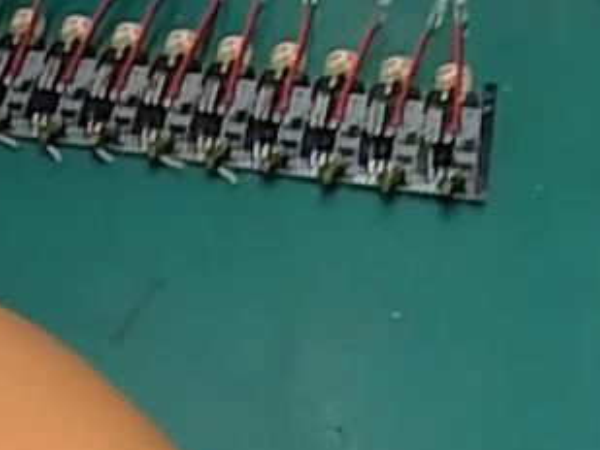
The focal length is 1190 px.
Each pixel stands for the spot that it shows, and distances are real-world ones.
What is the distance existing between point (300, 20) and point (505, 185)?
77 millimetres

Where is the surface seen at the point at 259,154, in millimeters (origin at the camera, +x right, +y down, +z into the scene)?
(-11, -19, 326)

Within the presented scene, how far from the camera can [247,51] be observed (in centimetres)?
34.5

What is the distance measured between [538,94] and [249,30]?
0.085m

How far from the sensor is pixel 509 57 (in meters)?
0.356

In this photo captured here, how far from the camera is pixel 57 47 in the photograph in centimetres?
34.6

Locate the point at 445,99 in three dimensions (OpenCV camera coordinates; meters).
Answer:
(0.040, -0.035, 0.342)

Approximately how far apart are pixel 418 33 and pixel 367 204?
59 mm

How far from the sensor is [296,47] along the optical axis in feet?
1.138

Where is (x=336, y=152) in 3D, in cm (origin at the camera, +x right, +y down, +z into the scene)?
(1.0, -2.0, 32.9)

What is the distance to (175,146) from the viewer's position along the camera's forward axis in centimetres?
32.8

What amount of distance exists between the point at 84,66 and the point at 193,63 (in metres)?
0.031

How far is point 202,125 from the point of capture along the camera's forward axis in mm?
333

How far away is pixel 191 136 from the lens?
1.082ft

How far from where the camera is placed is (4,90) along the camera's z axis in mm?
336

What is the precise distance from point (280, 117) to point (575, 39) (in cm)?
9.5

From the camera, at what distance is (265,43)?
0.346 metres

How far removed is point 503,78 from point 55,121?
12.9cm
